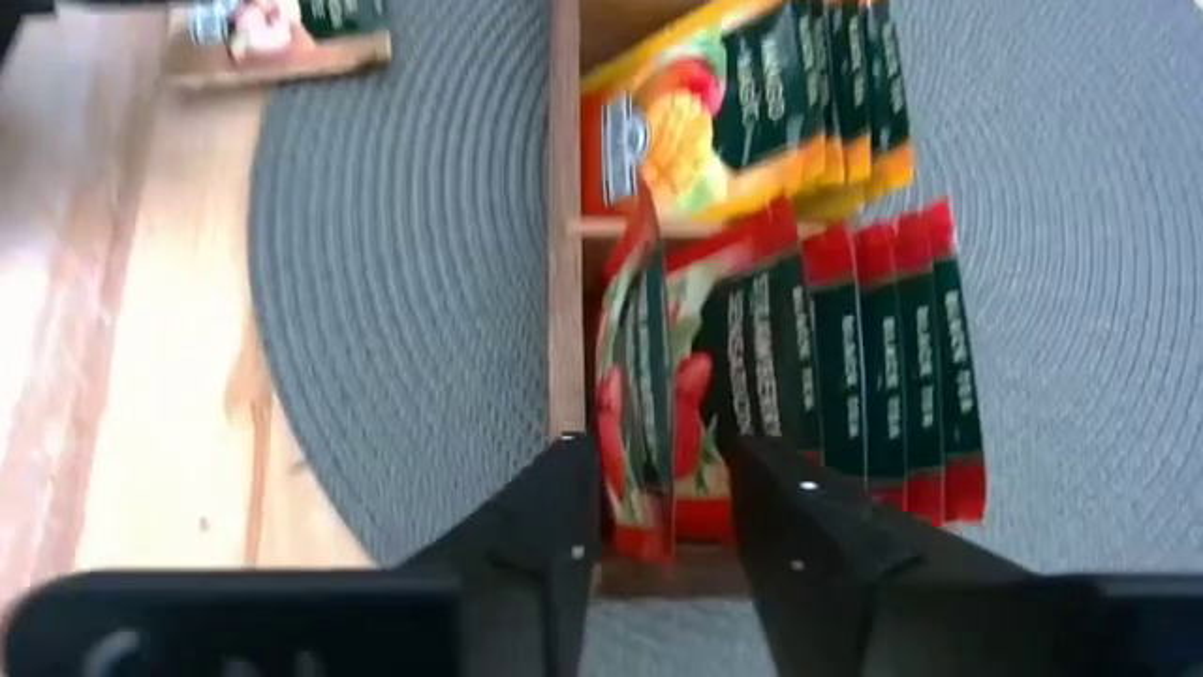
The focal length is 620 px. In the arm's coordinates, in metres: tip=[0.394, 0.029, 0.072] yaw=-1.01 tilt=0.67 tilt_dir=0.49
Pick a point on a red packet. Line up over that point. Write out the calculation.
Red packet: at (649, 403)
Going straight down, the gripper lands at: (662, 447)
Error right in the image: about -0.002 m
Error up in the image: about 0.008 m
Image right, in the arm's axes = (cos(yaw), sin(yaw)) = (cos(-1.01), sin(-1.01)) = (0.532, -0.847)
Image up, in the arm's axes = (-sin(yaw), cos(yaw)) = (0.847, 0.532)
Move = error right * image right + error up * image up = -0.002 * (0.532, -0.847) + 0.008 * (0.847, 0.532) = (0.006, 0.006) m
Target = tip + move = (0.394, 0.029) + (0.006, 0.006) = (0.400, 0.035) m
Distance to move = sqrt(0.006^2 + 0.006^2) = 0.008 m
Lined up already (within 0.02 m)? 0.008 < 0.02, so yes
